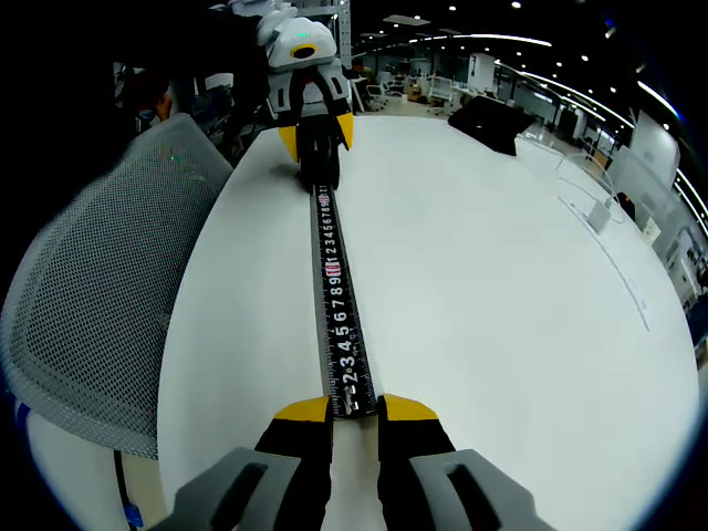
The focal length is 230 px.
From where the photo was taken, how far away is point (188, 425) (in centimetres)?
10.4

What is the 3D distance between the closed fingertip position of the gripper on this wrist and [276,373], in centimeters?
5.4

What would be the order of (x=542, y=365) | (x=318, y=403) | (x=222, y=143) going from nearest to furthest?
(x=318, y=403) < (x=542, y=365) < (x=222, y=143)

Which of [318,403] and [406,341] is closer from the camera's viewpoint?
[318,403]

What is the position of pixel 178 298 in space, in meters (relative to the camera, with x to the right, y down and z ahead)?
(-0.160, 0.016, 0.168)

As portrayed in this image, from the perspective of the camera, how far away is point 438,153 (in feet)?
1.05

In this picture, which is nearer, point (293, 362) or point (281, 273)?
point (293, 362)

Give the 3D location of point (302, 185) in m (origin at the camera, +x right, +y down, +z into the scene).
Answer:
(-0.067, -0.121, 0.274)

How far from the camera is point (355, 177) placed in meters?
0.27

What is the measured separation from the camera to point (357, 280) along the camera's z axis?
17.3 centimetres

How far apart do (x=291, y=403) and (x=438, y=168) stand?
0.31 meters

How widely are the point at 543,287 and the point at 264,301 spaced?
23.6 centimetres

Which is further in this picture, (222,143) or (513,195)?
(222,143)

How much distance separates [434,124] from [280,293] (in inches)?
22.11

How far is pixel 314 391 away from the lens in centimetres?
12.5

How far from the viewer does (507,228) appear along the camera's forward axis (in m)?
0.20

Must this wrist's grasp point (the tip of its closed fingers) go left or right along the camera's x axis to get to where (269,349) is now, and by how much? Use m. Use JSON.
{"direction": "left", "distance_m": 0.060}

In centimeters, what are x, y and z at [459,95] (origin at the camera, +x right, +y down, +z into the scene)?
(163.5, -291.6, 255.9)

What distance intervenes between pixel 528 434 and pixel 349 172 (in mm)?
325

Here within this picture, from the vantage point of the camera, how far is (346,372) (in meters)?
0.12

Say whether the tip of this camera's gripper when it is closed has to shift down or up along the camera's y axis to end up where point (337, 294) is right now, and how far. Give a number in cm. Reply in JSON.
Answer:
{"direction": "up", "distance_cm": 5.2}

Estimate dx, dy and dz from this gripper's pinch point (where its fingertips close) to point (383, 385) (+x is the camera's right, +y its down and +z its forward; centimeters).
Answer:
(1.2, -0.1, 0.1)

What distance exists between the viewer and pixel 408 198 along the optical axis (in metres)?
0.23

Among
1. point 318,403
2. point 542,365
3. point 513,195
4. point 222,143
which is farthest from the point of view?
point 222,143

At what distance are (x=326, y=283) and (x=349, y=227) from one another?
0.224ft

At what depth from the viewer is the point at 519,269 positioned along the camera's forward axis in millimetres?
173

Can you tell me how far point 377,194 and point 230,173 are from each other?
0.31 metres
